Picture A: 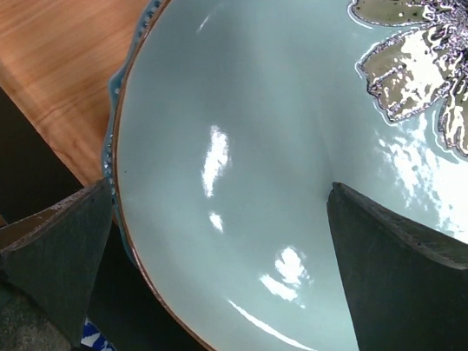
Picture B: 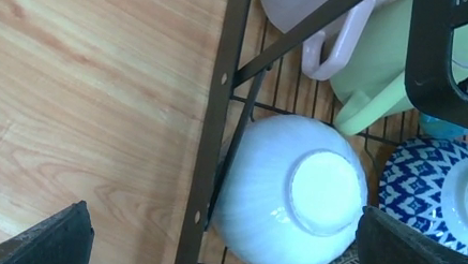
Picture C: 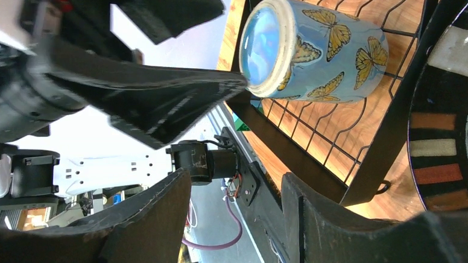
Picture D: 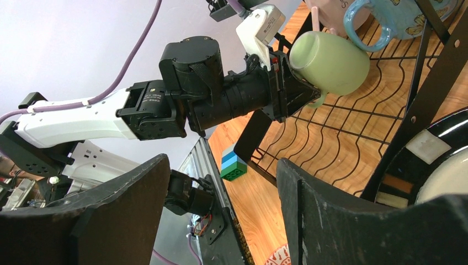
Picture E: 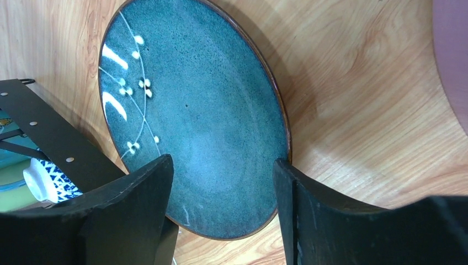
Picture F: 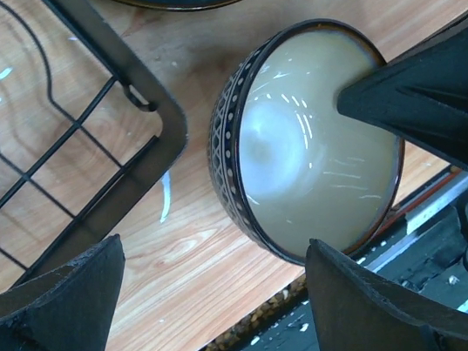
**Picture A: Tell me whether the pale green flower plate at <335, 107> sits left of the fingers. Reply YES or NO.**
NO

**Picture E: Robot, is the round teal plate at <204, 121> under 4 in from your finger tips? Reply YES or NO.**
YES

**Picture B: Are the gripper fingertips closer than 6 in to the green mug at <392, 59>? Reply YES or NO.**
NO

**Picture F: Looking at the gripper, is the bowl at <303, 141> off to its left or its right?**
Right, no doubt.

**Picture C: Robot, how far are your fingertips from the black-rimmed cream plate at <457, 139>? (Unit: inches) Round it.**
The fingertips are 6 in from the black-rimmed cream plate at <457, 139>.

